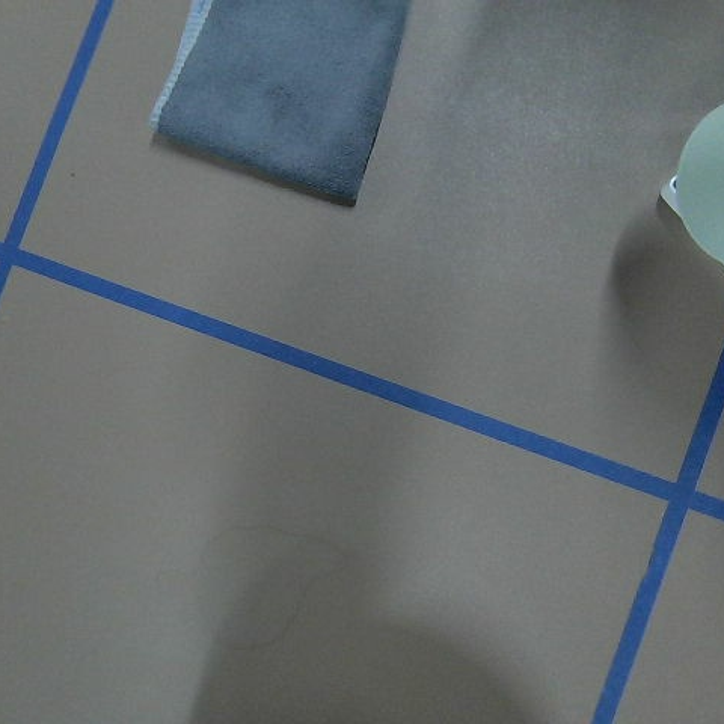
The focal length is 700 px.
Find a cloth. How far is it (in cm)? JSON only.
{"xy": [276, 92], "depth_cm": 39.0}
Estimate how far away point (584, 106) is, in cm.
38.0
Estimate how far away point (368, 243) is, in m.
0.388
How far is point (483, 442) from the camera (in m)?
0.375
